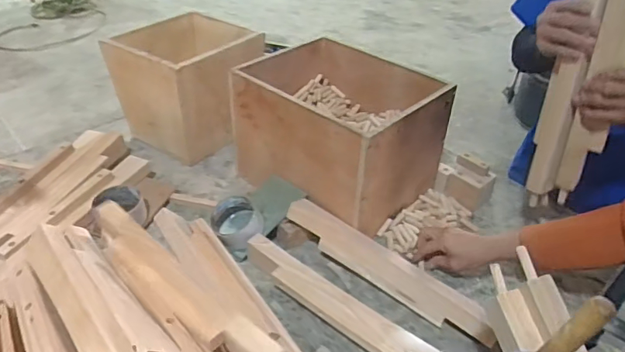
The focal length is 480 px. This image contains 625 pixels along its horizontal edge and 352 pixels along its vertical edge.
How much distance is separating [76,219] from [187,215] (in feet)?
0.632

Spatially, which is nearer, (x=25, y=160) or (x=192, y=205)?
(x=192, y=205)

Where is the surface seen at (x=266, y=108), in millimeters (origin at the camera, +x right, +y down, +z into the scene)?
(-82, -119, 854)

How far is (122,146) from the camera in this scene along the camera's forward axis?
1.022 meters

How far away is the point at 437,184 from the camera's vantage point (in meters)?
0.990

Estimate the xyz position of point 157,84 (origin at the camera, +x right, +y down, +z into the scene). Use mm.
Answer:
(-306, -179, 950)

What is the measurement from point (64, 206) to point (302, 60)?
21.73 inches

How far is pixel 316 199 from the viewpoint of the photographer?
859 mm

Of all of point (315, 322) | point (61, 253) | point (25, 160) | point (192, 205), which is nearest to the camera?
point (61, 253)

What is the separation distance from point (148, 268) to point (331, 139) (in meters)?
0.337

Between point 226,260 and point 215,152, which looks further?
point 215,152

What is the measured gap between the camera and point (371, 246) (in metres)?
0.764

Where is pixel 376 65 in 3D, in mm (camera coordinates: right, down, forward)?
(133, -229, 1000)

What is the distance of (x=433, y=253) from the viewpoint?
0.803m

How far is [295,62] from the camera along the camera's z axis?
103.5 cm

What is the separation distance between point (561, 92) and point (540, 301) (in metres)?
0.398

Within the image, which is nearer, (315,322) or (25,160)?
(315,322)

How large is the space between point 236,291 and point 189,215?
0.288 m

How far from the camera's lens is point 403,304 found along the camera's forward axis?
73.8 cm

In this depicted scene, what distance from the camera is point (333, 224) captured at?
79.7 cm

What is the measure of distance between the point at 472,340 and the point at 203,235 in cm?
44.2

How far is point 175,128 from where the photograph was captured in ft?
3.266

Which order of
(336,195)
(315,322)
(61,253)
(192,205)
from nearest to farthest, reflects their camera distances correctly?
(61,253) → (315,322) → (336,195) → (192,205)
